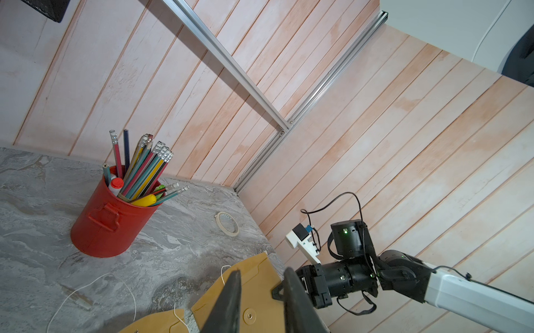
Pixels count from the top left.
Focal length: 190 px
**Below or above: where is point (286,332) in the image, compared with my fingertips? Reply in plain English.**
Point (286,332) appears below the fingertips in the image.

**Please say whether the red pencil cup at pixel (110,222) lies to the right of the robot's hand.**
No

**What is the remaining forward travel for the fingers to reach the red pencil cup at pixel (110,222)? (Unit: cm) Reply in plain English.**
The forward offset of the red pencil cup at pixel (110,222) from the gripper's fingertips along the approach axis is 15.3 centimeters.

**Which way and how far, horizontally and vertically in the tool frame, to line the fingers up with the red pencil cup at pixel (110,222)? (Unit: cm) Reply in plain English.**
The in-plane displacement from the gripper axis to the red pencil cup at pixel (110,222) amounts to 22.6 centimeters left and 10.2 centimeters down.

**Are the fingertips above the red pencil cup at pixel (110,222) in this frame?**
No.

